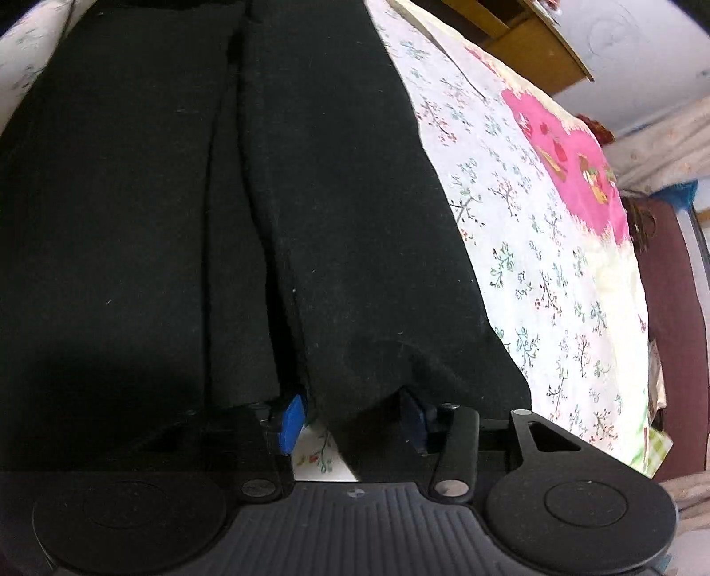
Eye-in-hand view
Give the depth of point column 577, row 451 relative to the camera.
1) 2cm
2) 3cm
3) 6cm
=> 3) 6cm
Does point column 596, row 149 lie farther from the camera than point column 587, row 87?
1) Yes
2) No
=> 2) No
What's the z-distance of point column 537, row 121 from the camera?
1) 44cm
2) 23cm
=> 1) 44cm
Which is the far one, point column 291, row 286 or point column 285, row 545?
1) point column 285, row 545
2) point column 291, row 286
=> 2) point column 291, row 286
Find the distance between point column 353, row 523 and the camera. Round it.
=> 5cm
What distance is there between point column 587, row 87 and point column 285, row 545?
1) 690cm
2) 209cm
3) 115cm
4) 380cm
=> 2) 209cm
